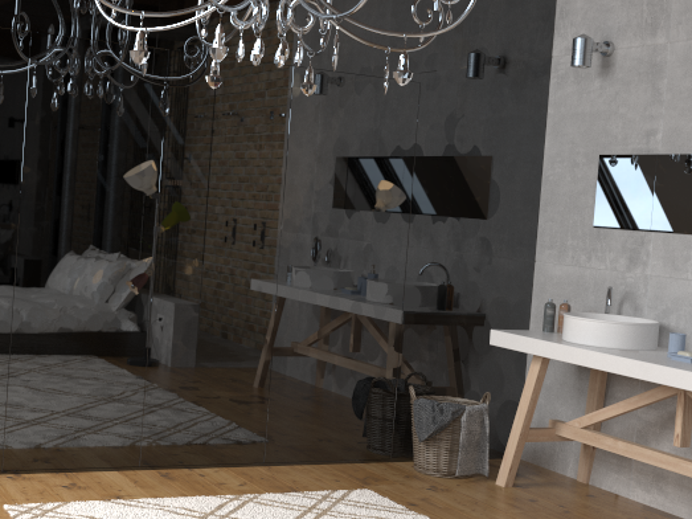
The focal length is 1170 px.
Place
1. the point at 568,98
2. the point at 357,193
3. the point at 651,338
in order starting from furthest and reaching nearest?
the point at 568,98, the point at 357,193, the point at 651,338

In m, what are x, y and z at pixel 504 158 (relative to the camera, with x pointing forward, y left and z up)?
(6.47, -0.86, 0.55)

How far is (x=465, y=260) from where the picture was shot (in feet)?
21.0

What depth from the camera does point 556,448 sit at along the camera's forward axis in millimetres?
6400

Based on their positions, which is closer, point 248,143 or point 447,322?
point 248,143

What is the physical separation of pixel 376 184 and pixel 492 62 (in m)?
0.97

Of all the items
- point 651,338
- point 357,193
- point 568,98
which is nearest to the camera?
point 651,338

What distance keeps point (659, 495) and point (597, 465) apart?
435 mm

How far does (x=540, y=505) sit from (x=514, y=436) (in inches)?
16.1

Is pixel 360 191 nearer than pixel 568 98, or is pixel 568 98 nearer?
pixel 360 191

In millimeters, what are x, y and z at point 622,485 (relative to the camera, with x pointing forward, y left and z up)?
(5965, -1361, -1116)

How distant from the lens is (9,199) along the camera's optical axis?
5.14 m

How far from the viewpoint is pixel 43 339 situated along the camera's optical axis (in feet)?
17.3

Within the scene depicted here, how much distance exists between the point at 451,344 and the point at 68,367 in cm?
213

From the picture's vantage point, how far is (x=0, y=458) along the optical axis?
521 cm

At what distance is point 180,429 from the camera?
5.64 meters

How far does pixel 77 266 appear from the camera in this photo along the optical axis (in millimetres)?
5319

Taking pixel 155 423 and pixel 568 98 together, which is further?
pixel 568 98

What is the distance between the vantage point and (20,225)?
17.0 ft

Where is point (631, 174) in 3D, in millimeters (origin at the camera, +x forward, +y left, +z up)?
(5992, -1417, 426)

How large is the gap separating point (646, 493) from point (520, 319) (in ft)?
3.98

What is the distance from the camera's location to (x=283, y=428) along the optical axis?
5.91 metres

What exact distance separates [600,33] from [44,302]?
125 inches
